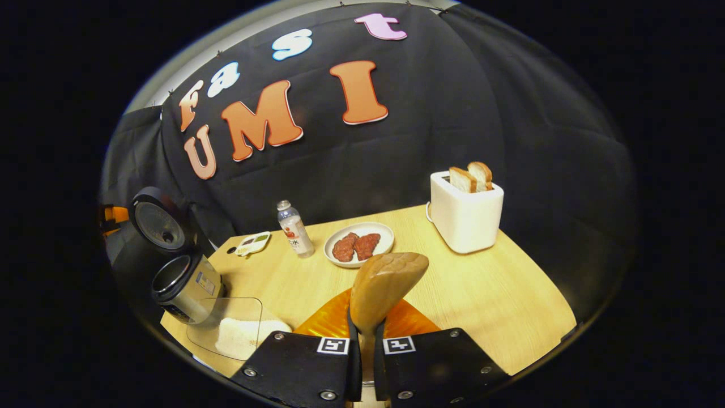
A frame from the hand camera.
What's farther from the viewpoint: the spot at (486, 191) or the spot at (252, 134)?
the spot at (252, 134)
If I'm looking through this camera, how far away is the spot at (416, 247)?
approx. 44.8 cm
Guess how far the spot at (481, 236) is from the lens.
approx. 32.6 cm
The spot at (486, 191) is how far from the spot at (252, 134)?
approx. 81.4 cm
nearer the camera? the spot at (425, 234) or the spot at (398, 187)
the spot at (425, 234)
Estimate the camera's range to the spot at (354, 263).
approx. 40.7 cm
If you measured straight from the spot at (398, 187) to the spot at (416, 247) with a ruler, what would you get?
approx. 30.4 cm
